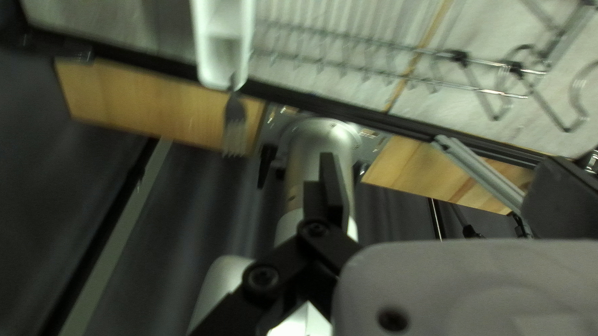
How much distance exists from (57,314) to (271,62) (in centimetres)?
51.0

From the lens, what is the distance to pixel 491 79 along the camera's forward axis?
42.5 centimetres

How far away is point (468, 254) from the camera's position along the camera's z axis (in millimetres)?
78

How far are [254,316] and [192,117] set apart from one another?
0.46m

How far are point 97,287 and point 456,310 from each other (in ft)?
2.16

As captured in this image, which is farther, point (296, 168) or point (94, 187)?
point (94, 187)

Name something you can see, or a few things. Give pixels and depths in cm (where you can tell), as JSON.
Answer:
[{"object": "wire rack", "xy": [374, 74]}, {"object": "fork", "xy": [234, 123], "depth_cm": 50.8}, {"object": "white holder", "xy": [222, 44], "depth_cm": 32.5}]

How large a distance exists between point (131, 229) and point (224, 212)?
18.3 centimetres

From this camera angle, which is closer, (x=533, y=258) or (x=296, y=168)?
(x=533, y=258)

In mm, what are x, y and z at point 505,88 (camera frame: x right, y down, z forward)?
(270, -102, 432)

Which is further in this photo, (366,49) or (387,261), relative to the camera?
(366,49)

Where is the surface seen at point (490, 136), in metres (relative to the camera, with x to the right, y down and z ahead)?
(0.284, -0.047, 0.491)

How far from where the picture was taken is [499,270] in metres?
0.07

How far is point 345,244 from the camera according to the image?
9.9cm

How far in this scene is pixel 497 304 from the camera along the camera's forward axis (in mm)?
67

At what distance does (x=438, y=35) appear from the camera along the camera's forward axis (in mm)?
389

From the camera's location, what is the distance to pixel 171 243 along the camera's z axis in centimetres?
66.3

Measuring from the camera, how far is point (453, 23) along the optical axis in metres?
0.38
